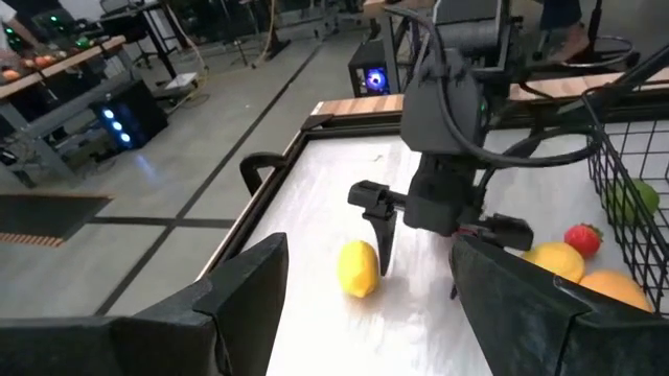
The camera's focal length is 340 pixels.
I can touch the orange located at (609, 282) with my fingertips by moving 23.5cm to the right, 12.5cm down and 16.0cm forward.
